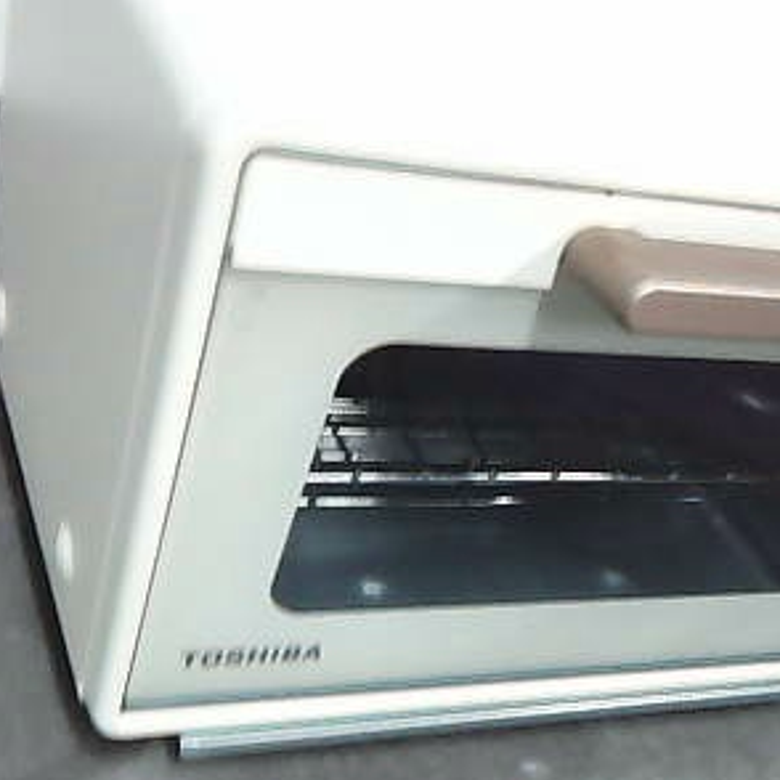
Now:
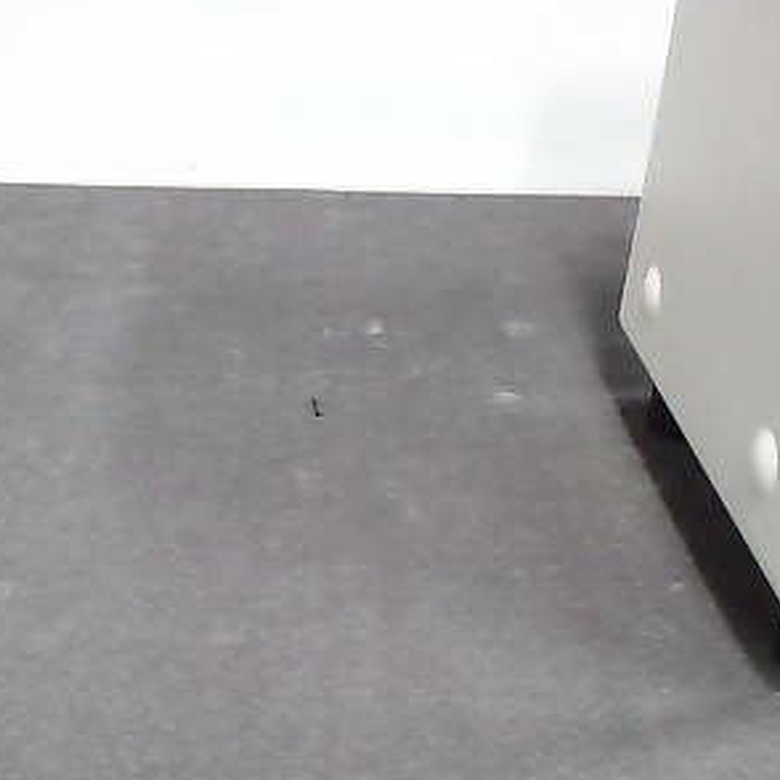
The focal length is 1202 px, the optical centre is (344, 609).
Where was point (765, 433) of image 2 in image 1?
[66, 532]
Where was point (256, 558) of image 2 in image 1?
out of view
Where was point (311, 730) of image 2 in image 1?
out of view
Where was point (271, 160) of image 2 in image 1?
out of view
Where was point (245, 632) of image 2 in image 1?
out of view
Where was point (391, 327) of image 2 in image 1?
out of view
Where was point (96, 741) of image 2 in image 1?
out of view
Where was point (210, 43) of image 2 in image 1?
out of view
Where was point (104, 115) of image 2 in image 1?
out of view
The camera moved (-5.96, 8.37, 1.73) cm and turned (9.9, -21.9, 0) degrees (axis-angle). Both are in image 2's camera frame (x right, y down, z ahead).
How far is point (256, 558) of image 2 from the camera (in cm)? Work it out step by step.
In image 1: out of view, so can't triangulate
Depth: about 37.8 cm
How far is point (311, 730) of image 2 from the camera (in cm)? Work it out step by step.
In image 1: out of view, so can't triangulate
Depth: about 31.3 cm
